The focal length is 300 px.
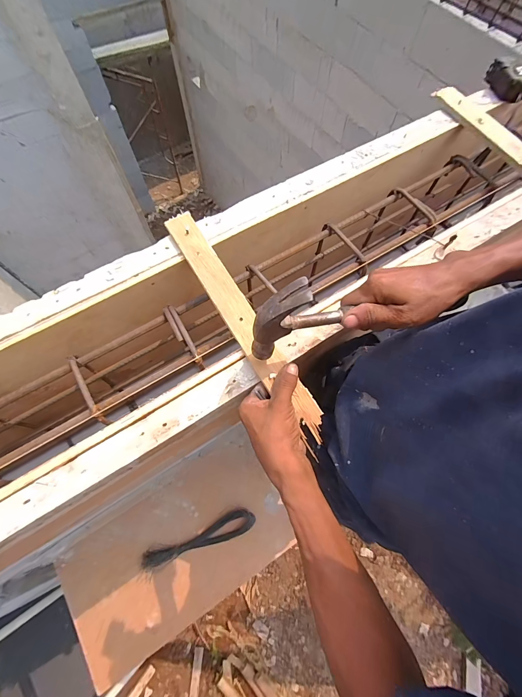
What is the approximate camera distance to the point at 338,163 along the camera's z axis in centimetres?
50.4

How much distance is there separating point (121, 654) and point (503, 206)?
1.625 meters

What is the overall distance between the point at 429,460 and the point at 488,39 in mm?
1795

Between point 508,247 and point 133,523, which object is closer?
point 508,247

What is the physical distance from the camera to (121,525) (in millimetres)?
1158

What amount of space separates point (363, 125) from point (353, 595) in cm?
225.5

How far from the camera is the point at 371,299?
30.6 cm

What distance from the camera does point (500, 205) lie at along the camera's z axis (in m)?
0.478

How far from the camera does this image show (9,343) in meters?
0.379

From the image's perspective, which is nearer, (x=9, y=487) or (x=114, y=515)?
(x=9, y=487)

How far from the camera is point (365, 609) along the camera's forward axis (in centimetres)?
24.6

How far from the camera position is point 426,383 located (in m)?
0.287

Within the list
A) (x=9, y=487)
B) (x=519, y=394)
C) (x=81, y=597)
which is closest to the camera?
(x=519, y=394)

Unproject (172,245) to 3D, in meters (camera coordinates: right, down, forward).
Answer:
(-0.131, -0.152, 0.440)

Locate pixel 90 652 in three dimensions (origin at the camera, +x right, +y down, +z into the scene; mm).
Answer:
(-587, 1047, 1027)

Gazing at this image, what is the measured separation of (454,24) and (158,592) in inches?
97.26

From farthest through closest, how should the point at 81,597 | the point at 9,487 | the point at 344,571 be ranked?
the point at 81,597, the point at 9,487, the point at 344,571

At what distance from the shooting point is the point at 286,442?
1.019 feet

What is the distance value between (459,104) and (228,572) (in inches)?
58.43

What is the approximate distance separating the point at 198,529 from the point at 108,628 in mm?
411

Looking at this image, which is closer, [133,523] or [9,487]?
[9,487]

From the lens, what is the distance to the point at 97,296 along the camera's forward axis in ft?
1.340

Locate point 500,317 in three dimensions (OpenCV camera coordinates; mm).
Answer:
(188, -24, 234)
